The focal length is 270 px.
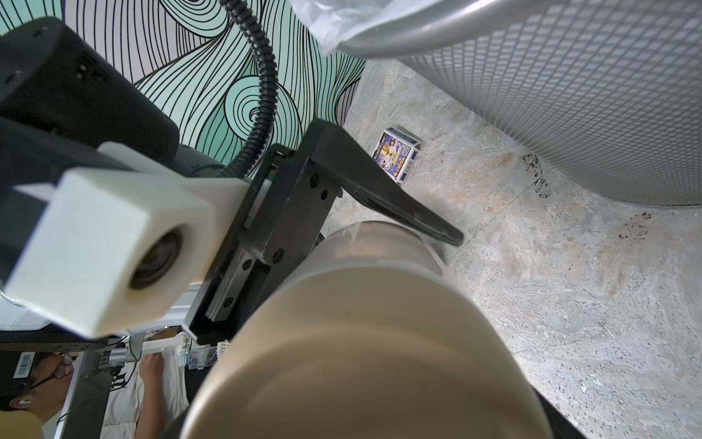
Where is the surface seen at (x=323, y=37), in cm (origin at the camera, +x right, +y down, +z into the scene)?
(-1.0, -6.7, 11.1)

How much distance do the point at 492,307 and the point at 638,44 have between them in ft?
0.986

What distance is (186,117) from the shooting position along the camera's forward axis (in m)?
0.592

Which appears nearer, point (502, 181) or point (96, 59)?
point (96, 59)

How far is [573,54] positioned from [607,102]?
29mm

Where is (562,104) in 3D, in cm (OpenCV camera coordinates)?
(7.2, -3.6, 8.9)

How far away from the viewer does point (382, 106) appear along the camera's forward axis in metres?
0.560

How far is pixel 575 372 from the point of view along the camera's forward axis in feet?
0.778

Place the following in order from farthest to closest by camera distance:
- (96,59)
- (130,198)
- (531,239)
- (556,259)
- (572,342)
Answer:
1. (531,239)
2. (556,259)
3. (572,342)
4. (96,59)
5. (130,198)

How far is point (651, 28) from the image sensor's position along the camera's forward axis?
0.055 meters

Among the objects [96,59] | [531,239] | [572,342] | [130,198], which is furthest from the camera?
[531,239]

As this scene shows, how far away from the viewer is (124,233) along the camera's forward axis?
2.57 inches

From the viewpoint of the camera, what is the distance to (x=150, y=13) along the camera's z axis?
505 mm

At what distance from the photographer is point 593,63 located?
6.8 centimetres

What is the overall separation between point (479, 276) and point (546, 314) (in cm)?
7.9

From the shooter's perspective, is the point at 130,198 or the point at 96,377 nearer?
the point at 130,198

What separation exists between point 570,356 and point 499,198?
169 mm

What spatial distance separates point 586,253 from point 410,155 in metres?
0.279

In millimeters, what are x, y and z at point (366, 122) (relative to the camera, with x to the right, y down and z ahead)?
(37, -199, 612)

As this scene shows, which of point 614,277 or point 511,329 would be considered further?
point 511,329

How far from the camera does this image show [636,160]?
12.5 centimetres

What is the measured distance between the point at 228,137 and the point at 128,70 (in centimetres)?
18.5

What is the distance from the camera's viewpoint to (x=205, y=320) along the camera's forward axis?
0.462 ft
